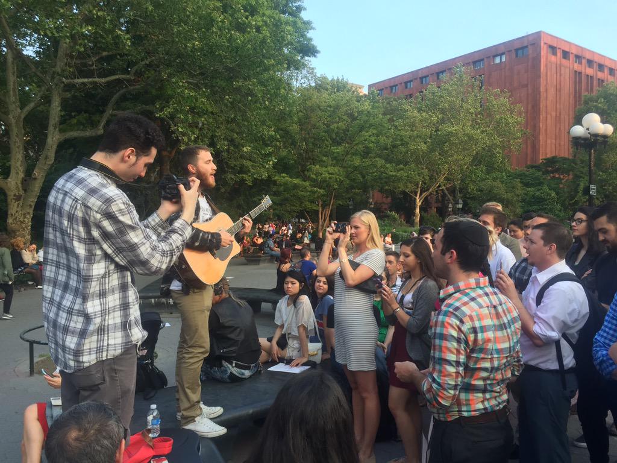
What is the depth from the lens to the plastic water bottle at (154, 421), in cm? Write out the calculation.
Opposite edges: (154, 404), (152, 438)
Actual size parallel to the image plane ≈ 19.9 cm
Size in the image = √((154 − 152)² + (438 − 404)²) = 34 px
Focal length ≈ 470 px
Distance from the camera = focal length × actual size / size in the image = 470 × 19.9 / 34 = 275.1 cm
